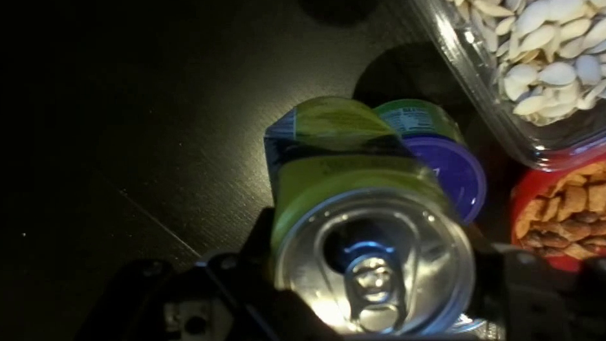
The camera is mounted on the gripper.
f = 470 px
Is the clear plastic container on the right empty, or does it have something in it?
It has plenty of pale seeds in it.
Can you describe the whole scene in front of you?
I'm looking down at a dark surface, with a silver-topped, yellow-green drink can right in front of my gripper. Behind it are a yellow-green item and a container with a purple-blue lid. On the right there is a clear plastic container of pale seeds and a red container of brown snacks.
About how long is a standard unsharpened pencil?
A standard unsharpened pencil is about 19 centimetres long.
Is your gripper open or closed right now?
It looks closed around the can, with a dark finger on each side of it.
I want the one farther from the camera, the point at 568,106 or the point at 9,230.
The point at 9,230 is further.
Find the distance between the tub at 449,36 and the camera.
0.265 meters or so.
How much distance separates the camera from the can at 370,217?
0.137 meters or so.
